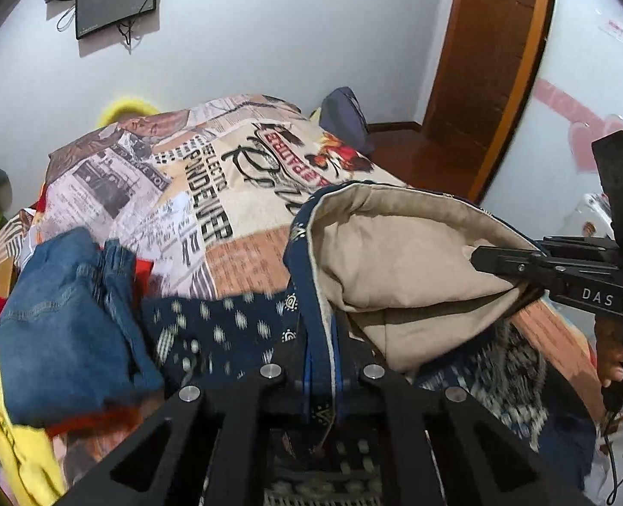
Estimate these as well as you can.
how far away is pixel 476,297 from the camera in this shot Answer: Roughly 149 millimetres.
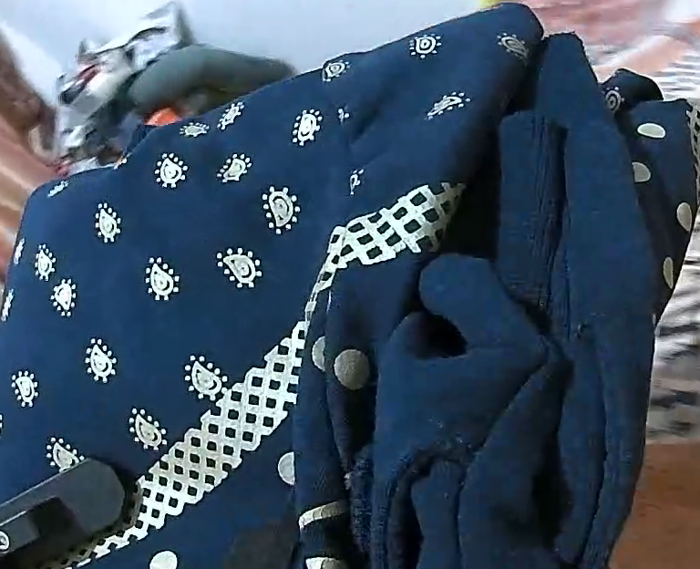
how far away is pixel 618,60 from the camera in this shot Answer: Roughly 475 millimetres.
